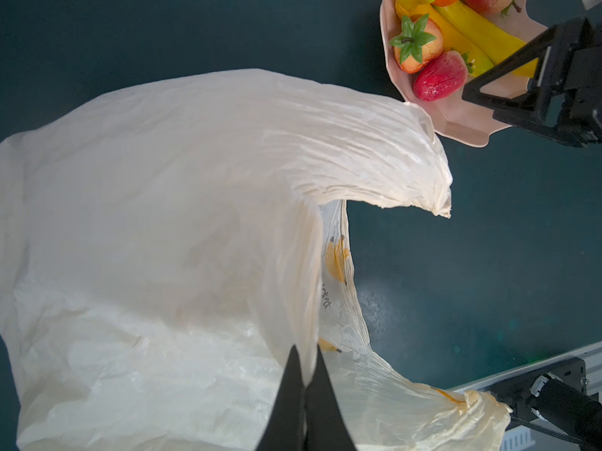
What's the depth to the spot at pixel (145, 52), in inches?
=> That's 10.6in.
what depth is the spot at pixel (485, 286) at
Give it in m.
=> Close to 0.388m.
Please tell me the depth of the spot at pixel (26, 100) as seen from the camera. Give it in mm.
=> Roughly 249mm.
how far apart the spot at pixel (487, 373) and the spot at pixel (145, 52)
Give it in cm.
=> Roughly 61.6cm in a straight line.
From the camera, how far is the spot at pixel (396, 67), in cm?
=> 29.2cm, roughly.
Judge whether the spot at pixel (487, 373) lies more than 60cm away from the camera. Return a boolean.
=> False
